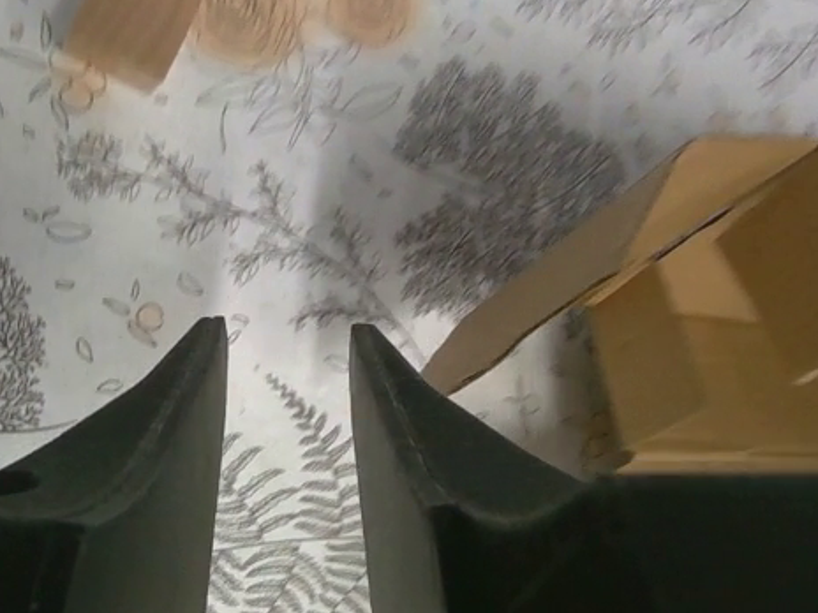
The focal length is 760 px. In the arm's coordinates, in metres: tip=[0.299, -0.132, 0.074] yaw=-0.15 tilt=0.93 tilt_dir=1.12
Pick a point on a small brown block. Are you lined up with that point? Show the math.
Small brown block: pixel (136, 14)
Going straight down, the gripper lands at: (206, 309)
Offset right in the image ~ -0.023 m
Offset up in the image ~ 0.073 m
Image right, in the arm's axes = (cos(yaw), sin(yaw)) = (cos(-0.15), sin(-0.15)) = (0.989, -0.149)
Image up, in the arm's axes = (-sin(yaw), cos(yaw)) = (0.149, 0.989)
Move = offset right * image right + offset up * image up = -0.023 * (0.989, -0.149) + 0.073 * (0.149, 0.989) = (-0.012, 0.076) m
Goal = tip + move = (0.299, -0.132) + (-0.012, 0.076) = (0.287, -0.056) m
Distance to move = sqrt((-0.012)**2 + 0.076**2) = 0.077 m
Lined up (within 0.02 m)? 0.077 >= 0.02, so no
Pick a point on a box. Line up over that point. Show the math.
Box: pixel (806, 279)
Going straight down, the gripper lands at: (206, 309)
Offset right in the image ~ 0.129 m
Offset up in the image ~ 0.009 m
Image right, in the arm's axes = (cos(yaw), sin(yaw)) = (cos(-0.15), sin(-0.15)) = (0.989, -0.149)
Image up, in the arm's axes = (-sin(yaw), cos(yaw)) = (0.149, 0.989)
Move = offset right * image right + offset up * image up = 0.129 * (0.989, -0.149) + 0.009 * (0.149, 0.989) = (0.129, -0.010) m
Goal = tip + move = (0.299, -0.132) + (0.129, -0.010) = (0.428, -0.142) m
Distance to move = sqrt(0.129**2 + (-0.010)**2) = 0.129 m
Lined up to begin with (within 0.02 m)? 0.129 >= 0.02, so no
